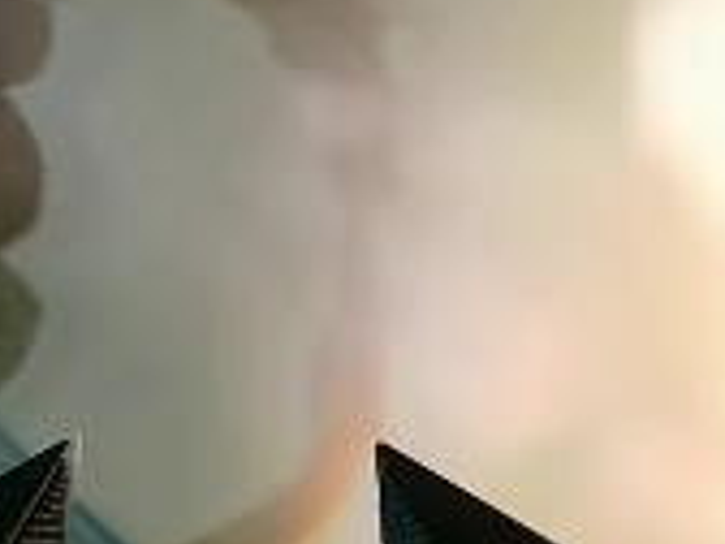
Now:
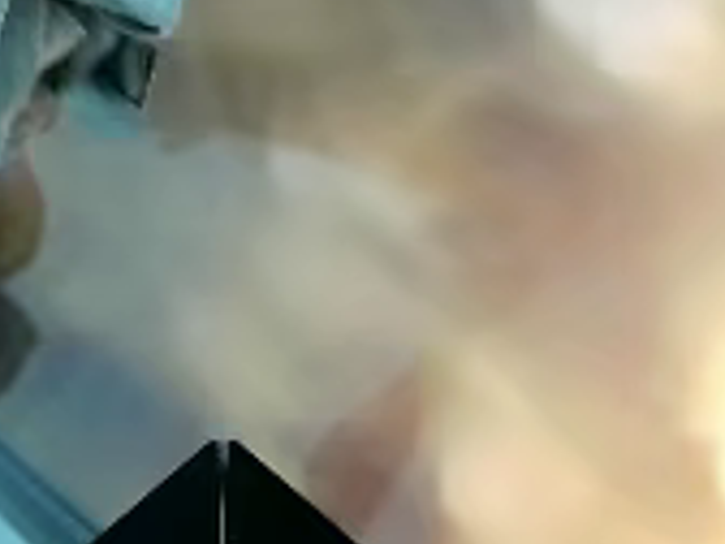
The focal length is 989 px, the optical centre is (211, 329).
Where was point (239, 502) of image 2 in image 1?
on the gripper
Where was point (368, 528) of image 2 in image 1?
hidden
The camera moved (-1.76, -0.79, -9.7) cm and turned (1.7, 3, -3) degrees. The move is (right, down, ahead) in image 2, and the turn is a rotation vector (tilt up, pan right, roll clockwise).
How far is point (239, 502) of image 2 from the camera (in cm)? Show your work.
In image 1: it moves with the camera, so can't triangulate
Estimated depth ≈ 14.0 cm
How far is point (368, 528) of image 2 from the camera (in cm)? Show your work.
In image 1: hidden, so can't triangulate
Estimated depth ≈ 41.1 cm
